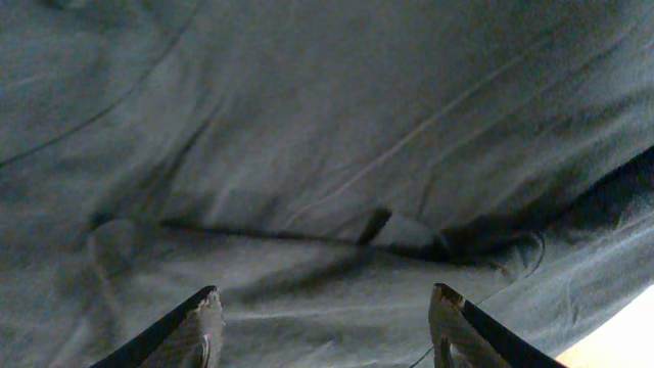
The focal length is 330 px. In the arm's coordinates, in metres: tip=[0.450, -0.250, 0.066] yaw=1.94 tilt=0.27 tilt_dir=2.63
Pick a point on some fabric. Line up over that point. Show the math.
Fabric: pixel (250, 122)
Going straight down, the gripper lands at: (296, 210)
Offset right in the image ≈ -0.019 m
Offset up in the image ≈ 0.044 m
Image right, in the arm's axes = (cos(yaw), sin(yaw)) = (cos(1.94), sin(1.94)) = (-0.361, 0.933)
Image up, in the arm's axes = (-sin(yaw), cos(yaw)) = (-0.933, -0.361)
Move = offset right × image right + offset up × image up = -0.019 × (-0.361, 0.933) + 0.044 × (-0.933, -0.361) = (-0.034, -0.034) m
Goal = tip + move = (0.450, -0.250) + (-0.034, -0.034) = (0.416, -0.284) m
Distance to move = √((-0.034)² + (-0.034)²) = 0.048 m
Lined up before moving (within 0.02 m)? 0.048 ≥ 0.02, so no
